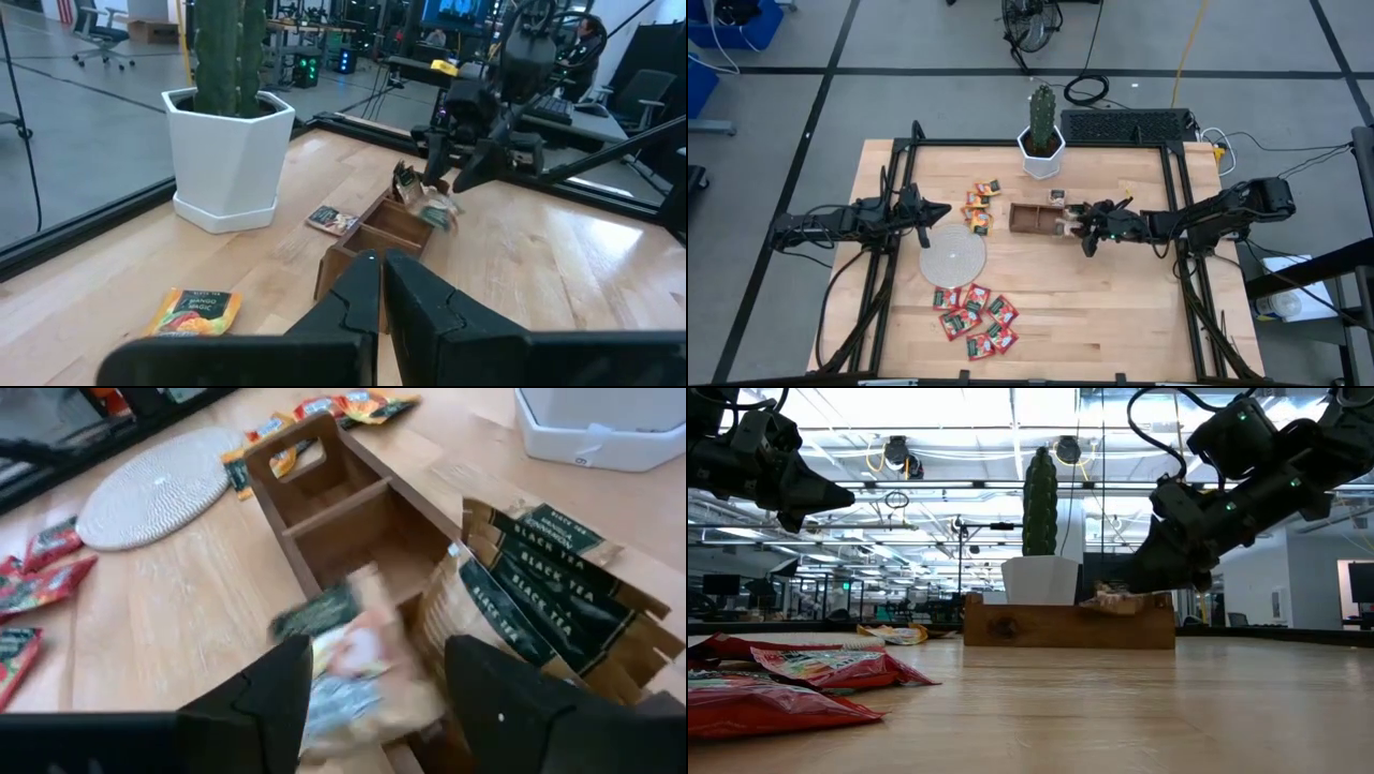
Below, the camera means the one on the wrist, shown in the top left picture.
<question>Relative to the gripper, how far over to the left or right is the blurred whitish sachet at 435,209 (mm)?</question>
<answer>right: 94 mm</answer>
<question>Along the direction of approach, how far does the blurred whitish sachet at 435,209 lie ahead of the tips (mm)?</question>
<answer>280 mm</answer>
